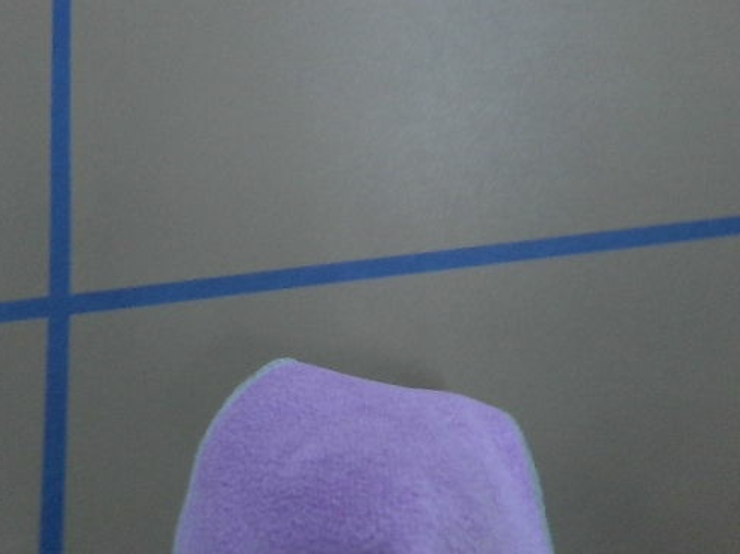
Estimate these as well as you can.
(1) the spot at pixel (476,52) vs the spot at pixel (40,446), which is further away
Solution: spot at pixel (476,52)
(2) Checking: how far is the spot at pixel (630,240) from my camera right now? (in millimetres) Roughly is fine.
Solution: 352
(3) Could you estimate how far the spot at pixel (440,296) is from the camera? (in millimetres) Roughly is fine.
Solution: 339
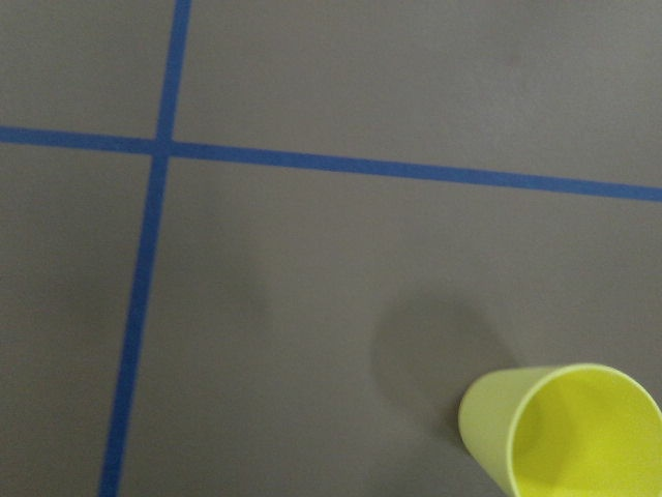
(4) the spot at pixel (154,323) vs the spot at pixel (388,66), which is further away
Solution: spot at pixel (388,66)
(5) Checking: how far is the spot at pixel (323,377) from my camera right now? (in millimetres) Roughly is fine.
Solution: 281
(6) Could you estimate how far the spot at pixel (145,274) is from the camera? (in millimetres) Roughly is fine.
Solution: 277
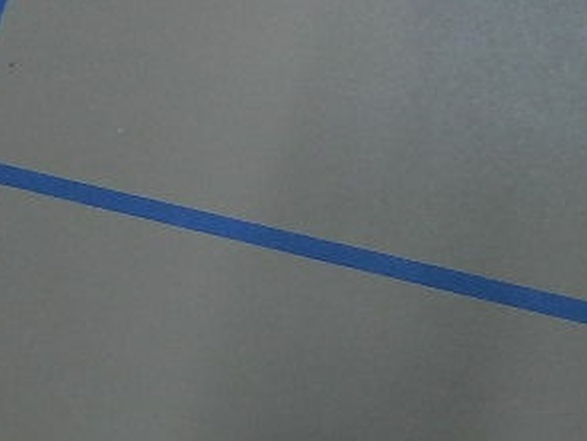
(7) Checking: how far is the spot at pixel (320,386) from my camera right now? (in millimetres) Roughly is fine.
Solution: 424
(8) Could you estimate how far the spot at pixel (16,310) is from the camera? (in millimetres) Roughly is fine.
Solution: 451
